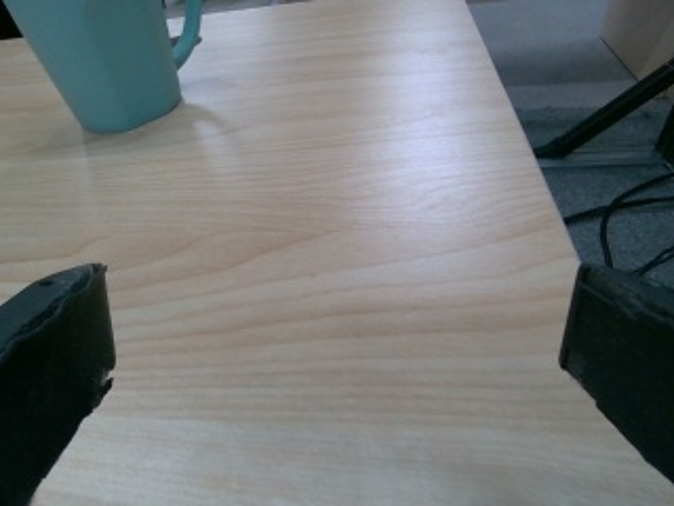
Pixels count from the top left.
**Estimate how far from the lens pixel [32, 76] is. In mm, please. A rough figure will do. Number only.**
380

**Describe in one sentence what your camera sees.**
A teal mug stands near the far left of a light wood-grain table, with two dark gripper fingers at the sides of the view and black cables on the floor to the right.

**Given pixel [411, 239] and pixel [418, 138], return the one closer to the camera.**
pixel [411, 239]

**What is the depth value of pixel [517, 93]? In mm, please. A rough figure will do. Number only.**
1606

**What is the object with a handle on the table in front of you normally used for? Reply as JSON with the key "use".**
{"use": "holding drinks such as coffee or tea"}

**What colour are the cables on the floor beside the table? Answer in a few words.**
Black.

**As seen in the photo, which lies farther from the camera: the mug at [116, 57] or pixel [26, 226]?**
mug at [116, 57]

